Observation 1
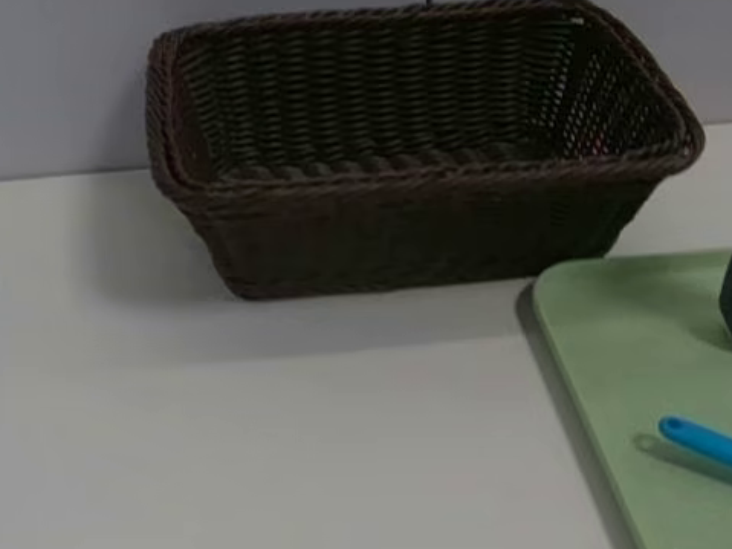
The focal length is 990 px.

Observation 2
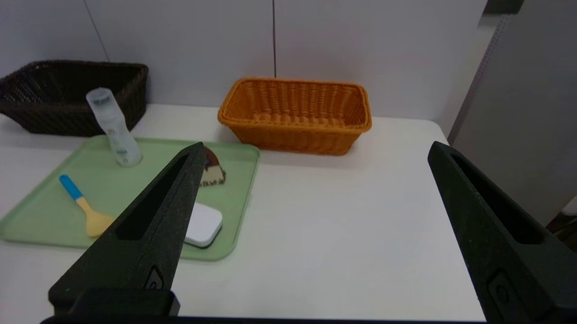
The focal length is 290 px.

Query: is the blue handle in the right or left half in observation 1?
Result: right
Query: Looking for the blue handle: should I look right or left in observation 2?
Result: left
